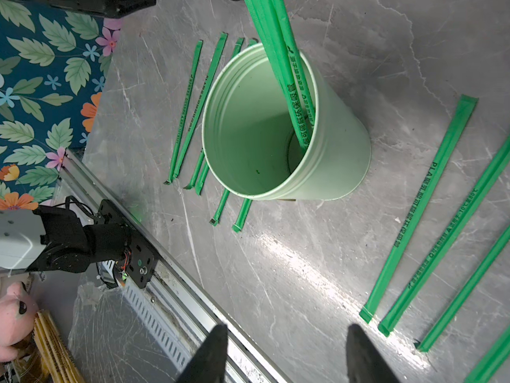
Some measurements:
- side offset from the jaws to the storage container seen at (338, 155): right 46 mm
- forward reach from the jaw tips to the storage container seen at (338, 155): 136 mm
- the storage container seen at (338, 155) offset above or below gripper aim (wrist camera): up 16 mm
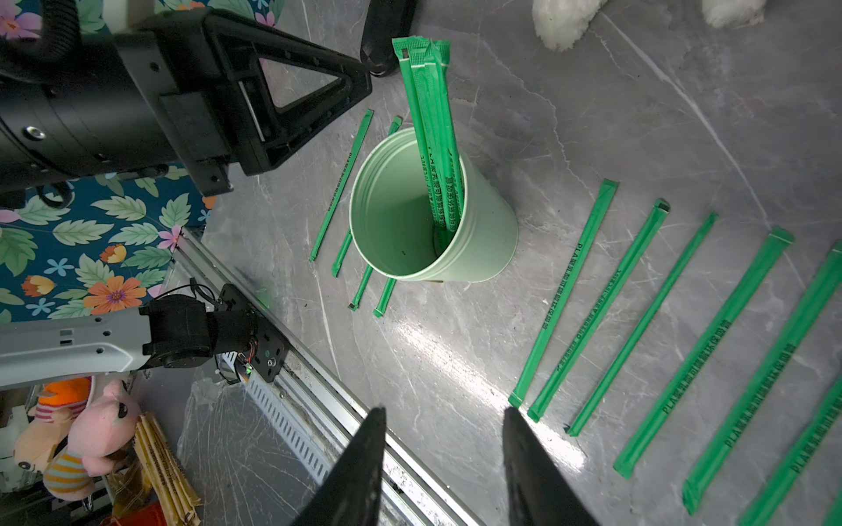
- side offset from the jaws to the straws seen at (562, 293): right 128 mm
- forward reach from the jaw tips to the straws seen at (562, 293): 192 mm
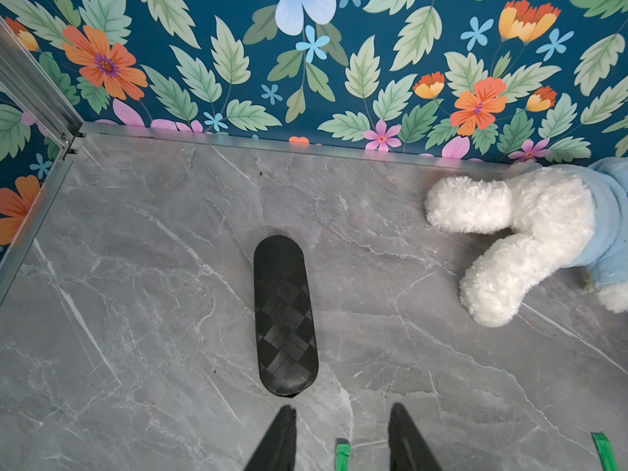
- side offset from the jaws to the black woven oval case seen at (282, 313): left 66 mm
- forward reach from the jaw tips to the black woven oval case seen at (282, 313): 177 mm
